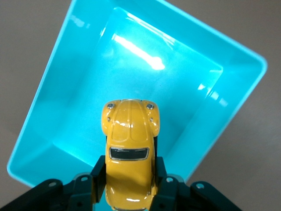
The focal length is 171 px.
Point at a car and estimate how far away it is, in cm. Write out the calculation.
Location: (130, 149)
Opposite edges: (105, 155), (155, 155)
Size in the image = 155 - 105 = 50 px
Real size ≈ 3.9 cm
Depth = focal length × real size / size in the image = 171 × 3.9 / 50 = 13.3 cm
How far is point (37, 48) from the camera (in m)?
0.32
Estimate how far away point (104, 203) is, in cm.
29.4
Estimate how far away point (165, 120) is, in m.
0.33
